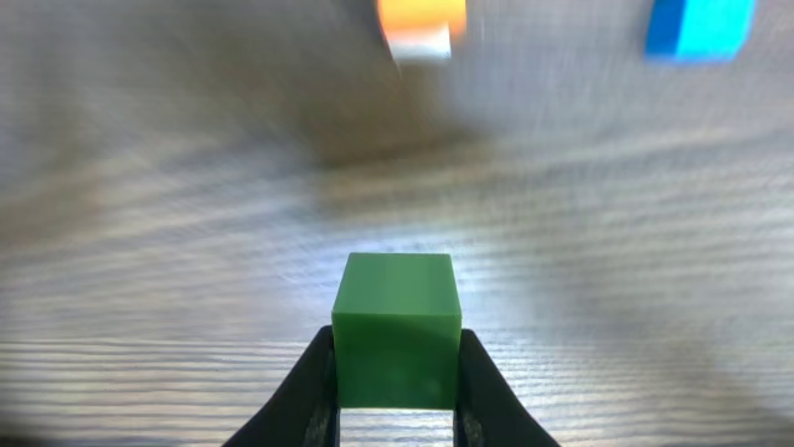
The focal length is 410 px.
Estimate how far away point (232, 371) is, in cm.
22.2
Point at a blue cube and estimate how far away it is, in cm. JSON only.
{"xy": [699, 31], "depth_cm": 16.8}
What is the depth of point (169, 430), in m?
0.234
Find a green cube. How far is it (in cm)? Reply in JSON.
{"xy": [395, 317], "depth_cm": 7.6}
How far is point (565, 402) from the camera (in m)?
0.232
